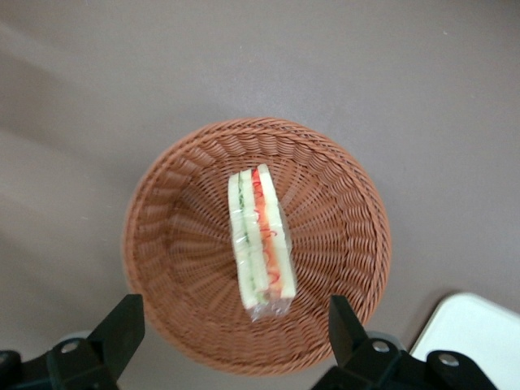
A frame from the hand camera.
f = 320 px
fingers to the round reddish-brown wicker basket located at (163, 244) how far
Report lengths in cm. No need to be exact.
25cm
how far is the hand from the flat cream-white rectangular tray at the finger tips
Report lengths in cm. No need to be exact.
41cm
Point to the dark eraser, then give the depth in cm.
I'd need a view that shows the dark eraser, and this one doesn't.
